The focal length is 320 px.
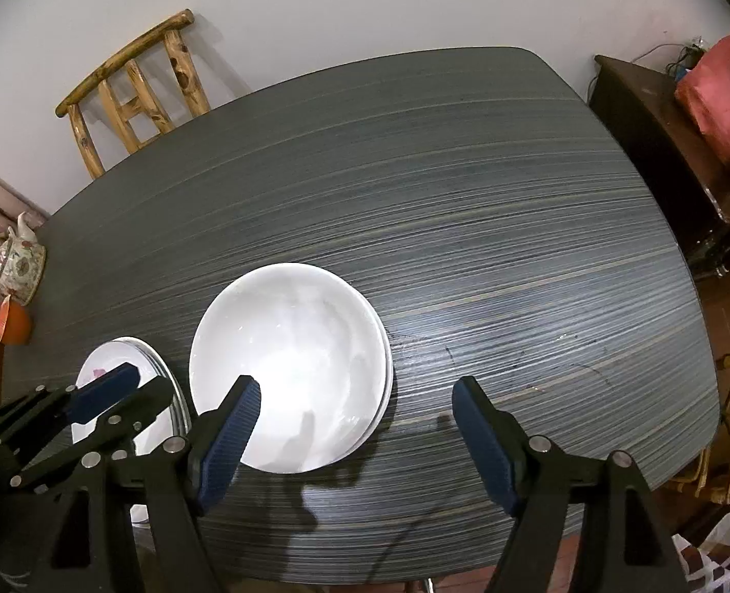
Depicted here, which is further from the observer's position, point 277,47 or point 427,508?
point 277,47

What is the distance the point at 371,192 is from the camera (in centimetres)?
28.0

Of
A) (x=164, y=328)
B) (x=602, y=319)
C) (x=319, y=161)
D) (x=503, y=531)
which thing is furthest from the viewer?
(x=319, y=161)

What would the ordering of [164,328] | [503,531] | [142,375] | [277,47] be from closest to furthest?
[503,531]
[142,375]
[164,328]
[277,47]

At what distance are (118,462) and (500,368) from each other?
225 millimetres

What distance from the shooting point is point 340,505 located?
193 millimetres

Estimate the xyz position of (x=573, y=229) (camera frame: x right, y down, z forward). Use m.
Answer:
(0.188, -0.060, 0.234)

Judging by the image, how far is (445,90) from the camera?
321mm

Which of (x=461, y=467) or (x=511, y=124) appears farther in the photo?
(x=511, y=124)

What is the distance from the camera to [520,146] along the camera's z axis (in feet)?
0.900

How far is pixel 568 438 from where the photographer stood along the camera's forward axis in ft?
0.590

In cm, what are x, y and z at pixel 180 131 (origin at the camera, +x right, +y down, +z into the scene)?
(-29.6, -26.8, 39.6)

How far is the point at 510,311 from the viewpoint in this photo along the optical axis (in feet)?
0.727

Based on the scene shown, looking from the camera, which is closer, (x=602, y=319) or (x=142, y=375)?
(x=602, y=319)

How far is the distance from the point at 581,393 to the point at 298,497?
0.227 m

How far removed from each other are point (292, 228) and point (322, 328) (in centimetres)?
14.2

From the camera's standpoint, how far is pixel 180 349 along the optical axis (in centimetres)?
25.8

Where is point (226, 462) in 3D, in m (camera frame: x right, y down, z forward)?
(-0.042, 0.050, 0.080)

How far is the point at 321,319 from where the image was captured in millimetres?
172

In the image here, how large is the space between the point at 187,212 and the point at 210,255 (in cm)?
8.3

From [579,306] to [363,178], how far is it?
0.737 feet

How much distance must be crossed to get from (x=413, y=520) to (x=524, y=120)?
1.323 ft

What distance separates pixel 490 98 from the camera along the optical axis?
0.307 metres
